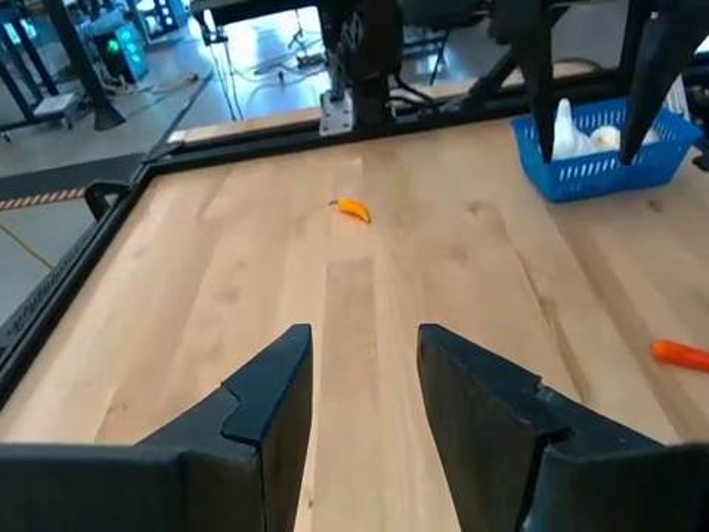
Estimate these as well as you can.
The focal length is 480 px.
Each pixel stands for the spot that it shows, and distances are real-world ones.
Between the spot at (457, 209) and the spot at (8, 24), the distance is 4.35 metres.
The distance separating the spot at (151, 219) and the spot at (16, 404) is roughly 0.30 metres.
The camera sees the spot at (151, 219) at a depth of 0.65 metres.
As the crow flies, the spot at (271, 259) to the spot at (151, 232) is 0.20 metres.
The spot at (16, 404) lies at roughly 0.42 metres from the camera.
